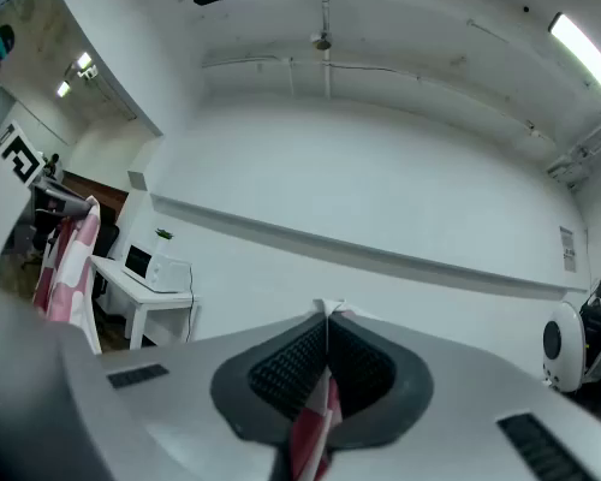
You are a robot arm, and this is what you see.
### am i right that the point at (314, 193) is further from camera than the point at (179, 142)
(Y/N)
N.

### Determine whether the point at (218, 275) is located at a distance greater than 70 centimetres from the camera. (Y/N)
Y.

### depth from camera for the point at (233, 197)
148 centimetres.

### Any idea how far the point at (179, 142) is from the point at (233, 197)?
128 centimetres.

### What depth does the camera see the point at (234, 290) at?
144 centimetres.

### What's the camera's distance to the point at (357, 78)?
130 centimetres.

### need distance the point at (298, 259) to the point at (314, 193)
52 centimetres.

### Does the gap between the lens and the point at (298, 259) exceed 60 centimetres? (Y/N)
Y.

